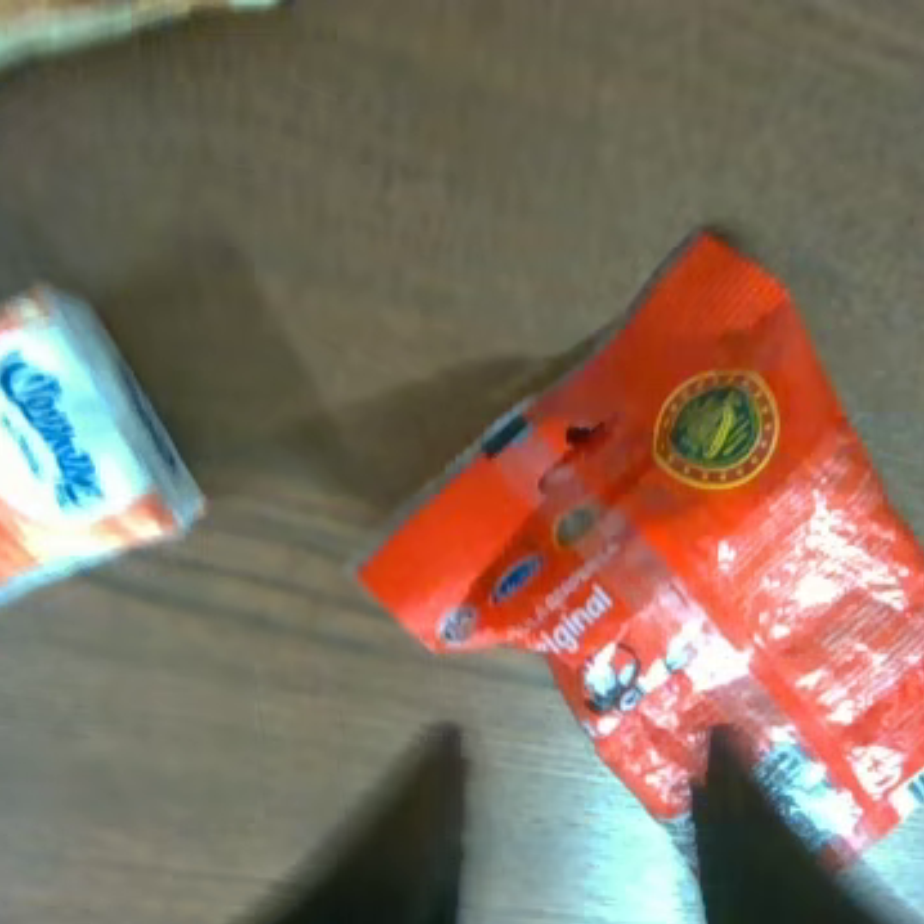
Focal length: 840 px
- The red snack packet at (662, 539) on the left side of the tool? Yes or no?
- No
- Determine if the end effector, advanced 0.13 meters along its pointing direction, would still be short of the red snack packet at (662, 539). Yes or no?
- No
